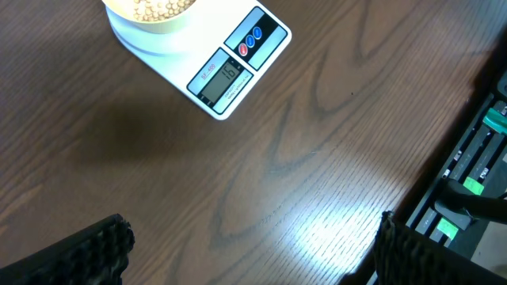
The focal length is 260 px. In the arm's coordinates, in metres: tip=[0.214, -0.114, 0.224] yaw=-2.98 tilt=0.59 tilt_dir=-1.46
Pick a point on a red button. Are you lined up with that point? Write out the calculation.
Red button: at (243, 48)
Where the gripper would land: (248, 193)
Error right in the image ~ -0.009 m
Error up in the image ~ 0.183 m
Image right, in the arm's axes = (cos(yaw), sin(yaw)) = (cos(-2.98), sin(-2.98)) = (-0.987, -0.161)
Image up, in the arm's axes = (-sin(yaw), cos(yaw)) = (0.161, -0.987)
Move = error right * image right + error up * image up = -0.009 * (-0.987, -0.161) + 0.183 * (0.161, -0.987) = (0.038, -0.179) m
New position = tip + move = (0.214, -0.114) + (0.038, -0.179) = (0.252, -0.293) m
Length of the move = sqrt(0.038**2 + (-0.179)**2) = 0.183 m
Lined up (within 0.02 m)? 0.183 >= 0.02, so no
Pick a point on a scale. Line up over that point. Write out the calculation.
Scale: at (217, 52)
Where the gripper would land: (248, 193)
Error right in the image ~ -0.041 m
Error up in the image ~ 0.175 m
Image right, in the arm's axes = (cos(yaw), sin(yaw)) = (cos(-2.98), sin(-2.98)) = (-0.987, -0.161)
Image up, in the arm's axes = (-sin(yaw), cos(yaw)) = (0.161, -0.987)
Move = error right * image right + error up * image up = -0.041 * (-0.987, -0.161) + 0.175 * (0.161, -0.987) = (0.069, -0.166) m
New position = tip + move = (0.214, -0.114) + (0.069, -0.166) = (0.283, -0.280) m
Length of the move = sqrt(0.069**2 + (-0.166)**2) = 0.180 m
Lined up before the move (within 0.02 m)? 0.180 >= 0.02, so no
